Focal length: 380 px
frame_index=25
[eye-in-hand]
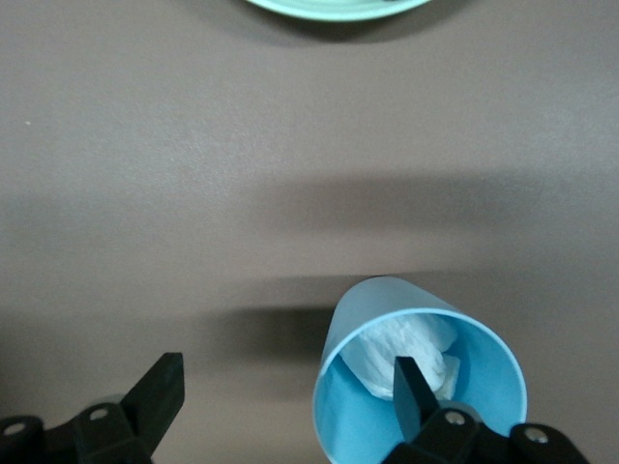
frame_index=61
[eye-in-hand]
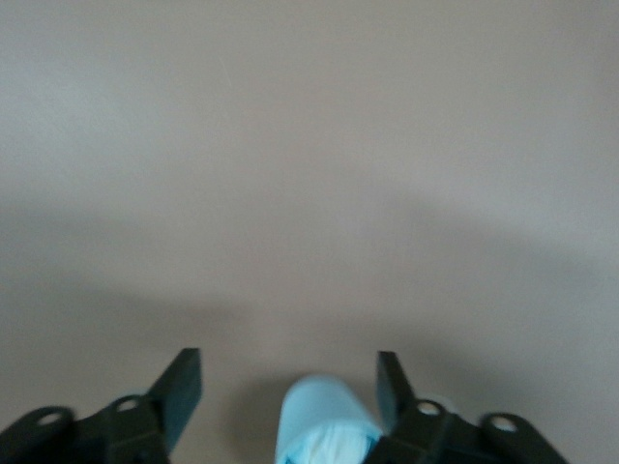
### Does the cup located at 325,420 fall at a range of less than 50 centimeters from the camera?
yes

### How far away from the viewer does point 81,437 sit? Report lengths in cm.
approximately 10.5 centimeters

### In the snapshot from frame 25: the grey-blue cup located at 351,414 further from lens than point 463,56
no

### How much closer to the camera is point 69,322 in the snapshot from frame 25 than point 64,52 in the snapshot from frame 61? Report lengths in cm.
4.2 centimeters

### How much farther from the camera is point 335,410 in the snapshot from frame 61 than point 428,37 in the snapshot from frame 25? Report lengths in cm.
4.5 centimeters

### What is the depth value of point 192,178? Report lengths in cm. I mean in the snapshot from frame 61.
approximately 27.5 centimeters

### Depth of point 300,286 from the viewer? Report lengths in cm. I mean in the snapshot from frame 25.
approximately 21.3 centimeters

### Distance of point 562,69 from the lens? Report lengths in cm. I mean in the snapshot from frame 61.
approximately 31.8 centimeters

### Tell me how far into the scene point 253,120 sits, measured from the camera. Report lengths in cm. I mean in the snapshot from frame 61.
approximately 28.1 centimeters

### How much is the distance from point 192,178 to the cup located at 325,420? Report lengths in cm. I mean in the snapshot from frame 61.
approximately 18.8 centimeters

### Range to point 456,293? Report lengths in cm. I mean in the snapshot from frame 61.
approximately 30.7 centimeters

